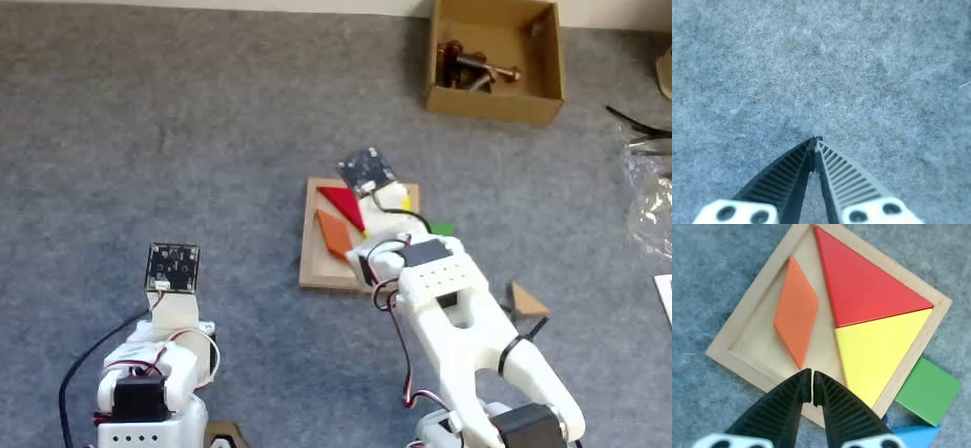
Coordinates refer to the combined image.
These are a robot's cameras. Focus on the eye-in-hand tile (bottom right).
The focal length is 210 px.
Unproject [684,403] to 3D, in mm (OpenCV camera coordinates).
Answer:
(-95, 45, 141)

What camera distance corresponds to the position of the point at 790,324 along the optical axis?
138 millimetres

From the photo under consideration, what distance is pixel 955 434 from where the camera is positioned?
0.15 metres

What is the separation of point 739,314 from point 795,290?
0.131 ft

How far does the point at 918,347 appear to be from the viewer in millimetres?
145

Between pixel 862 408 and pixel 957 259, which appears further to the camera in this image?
pixel 957 259

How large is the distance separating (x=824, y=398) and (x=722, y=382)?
8.4 cm

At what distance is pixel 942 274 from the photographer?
0.16 metres

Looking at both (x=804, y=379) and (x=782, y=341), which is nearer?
(x=804, y=379)

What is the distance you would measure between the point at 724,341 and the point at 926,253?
0.510 ft

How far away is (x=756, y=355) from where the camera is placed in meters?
0.14

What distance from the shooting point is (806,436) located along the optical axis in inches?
5.77

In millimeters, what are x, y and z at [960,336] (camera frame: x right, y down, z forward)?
(100, 0, 157)

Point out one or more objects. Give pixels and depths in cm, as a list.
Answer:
- red triangle (863, 285): 14.2 cm
- yellow triangle (877, 350): 14.2 cm
- tray (755, 289): 13.9 cm

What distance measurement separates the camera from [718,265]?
0.474 ft

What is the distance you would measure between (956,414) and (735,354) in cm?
16.2

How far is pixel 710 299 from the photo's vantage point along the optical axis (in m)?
0.14

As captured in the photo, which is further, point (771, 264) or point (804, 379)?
point (771, 264)
